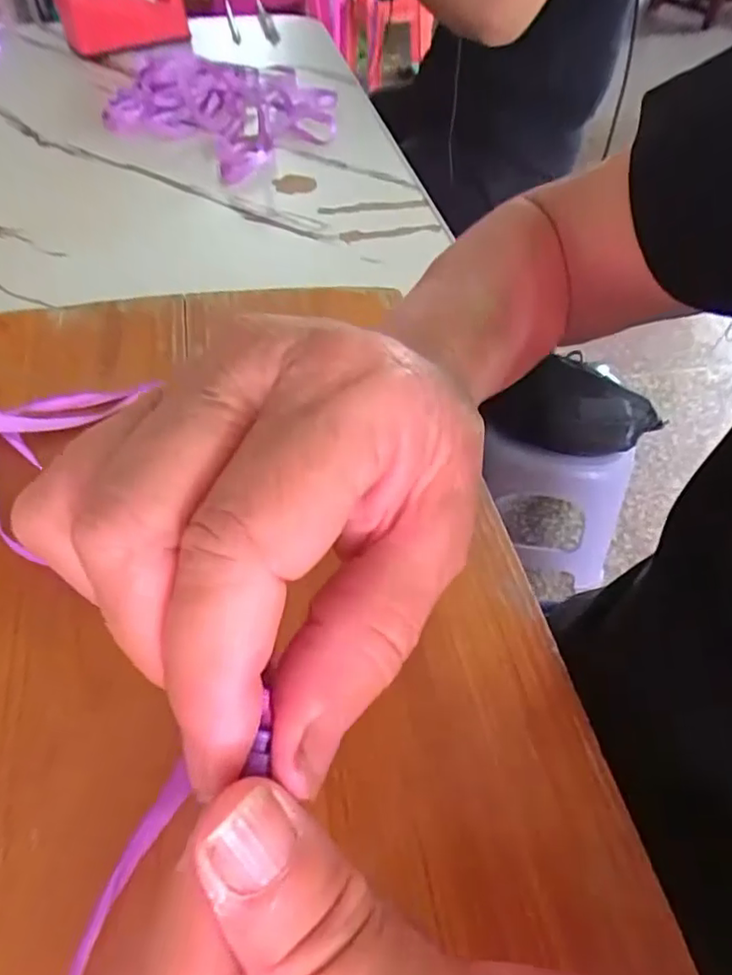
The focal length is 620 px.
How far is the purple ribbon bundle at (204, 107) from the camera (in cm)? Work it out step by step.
Edges: (151, 60), (326, 143)
Physical span ≈ 20.9 cm
Apparent span = √((326 − 151)² + (143 − 60)²) = 194 px
Distance from the camera = focal length × physical span ÷ apparent span = 620 × 20.9 ÷ 194 = 66.8 cm
